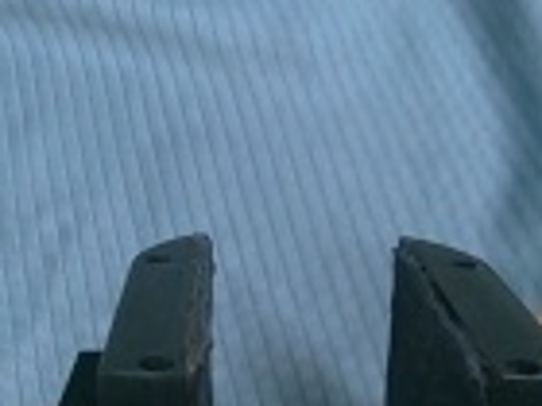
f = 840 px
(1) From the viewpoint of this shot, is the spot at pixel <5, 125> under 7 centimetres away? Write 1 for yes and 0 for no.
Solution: 0
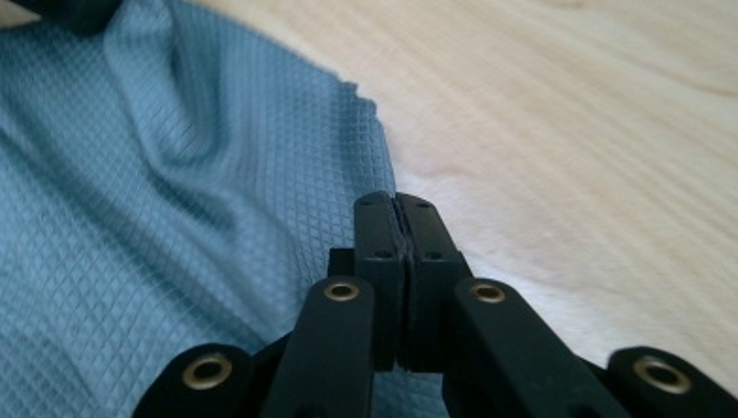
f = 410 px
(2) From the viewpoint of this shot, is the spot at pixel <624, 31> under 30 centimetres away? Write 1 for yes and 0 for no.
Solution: 1
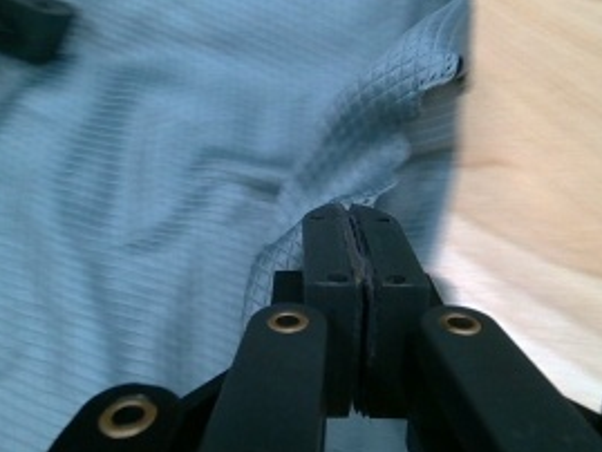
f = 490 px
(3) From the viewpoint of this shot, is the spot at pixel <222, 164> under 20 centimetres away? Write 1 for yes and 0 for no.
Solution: 1
